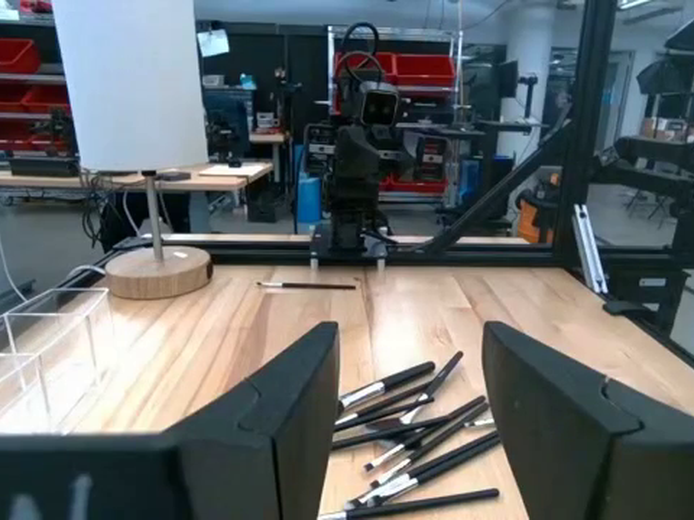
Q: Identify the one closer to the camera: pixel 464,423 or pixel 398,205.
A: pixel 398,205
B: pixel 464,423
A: B
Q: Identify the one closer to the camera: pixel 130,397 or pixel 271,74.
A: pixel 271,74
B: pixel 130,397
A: B
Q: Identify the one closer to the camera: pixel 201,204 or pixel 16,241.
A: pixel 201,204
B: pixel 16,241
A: A
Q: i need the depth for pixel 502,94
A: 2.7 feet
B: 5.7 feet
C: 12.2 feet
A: C
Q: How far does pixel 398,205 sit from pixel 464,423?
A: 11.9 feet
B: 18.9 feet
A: A
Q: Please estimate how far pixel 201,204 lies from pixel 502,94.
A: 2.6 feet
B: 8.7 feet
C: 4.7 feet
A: B
